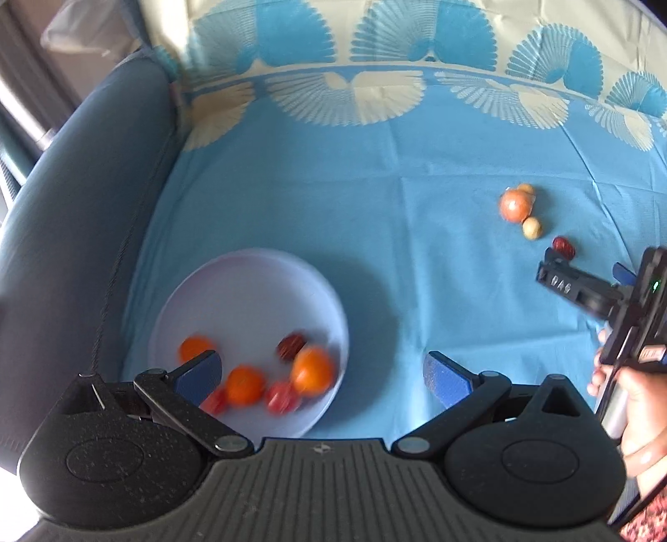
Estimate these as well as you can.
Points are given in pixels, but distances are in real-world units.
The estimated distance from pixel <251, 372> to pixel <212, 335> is 6.8 centimetres.
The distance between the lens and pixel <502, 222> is 31.5 centimetres.
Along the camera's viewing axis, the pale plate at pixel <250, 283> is 31.1 centimetres out.
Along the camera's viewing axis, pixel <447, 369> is 11.7 centimetres out.
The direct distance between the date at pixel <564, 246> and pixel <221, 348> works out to 38.7 centimetres.
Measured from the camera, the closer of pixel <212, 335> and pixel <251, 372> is pixel <251, 372>.
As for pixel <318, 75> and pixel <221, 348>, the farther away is pixel <318, 75>.
